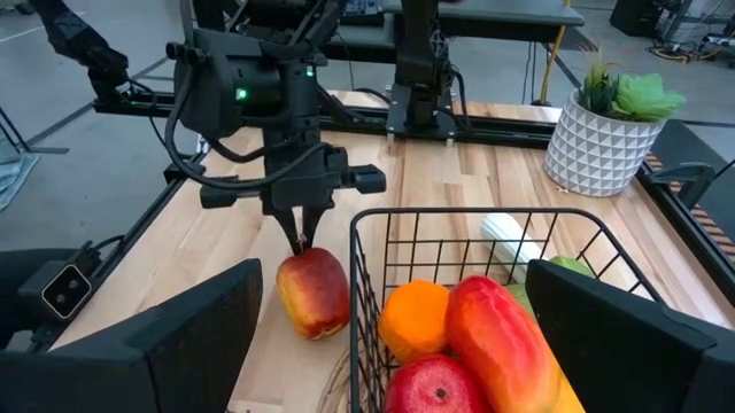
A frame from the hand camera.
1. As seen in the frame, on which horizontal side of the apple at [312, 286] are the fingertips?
right
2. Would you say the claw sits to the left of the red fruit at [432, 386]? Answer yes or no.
Yes
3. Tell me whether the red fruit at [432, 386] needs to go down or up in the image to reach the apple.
up
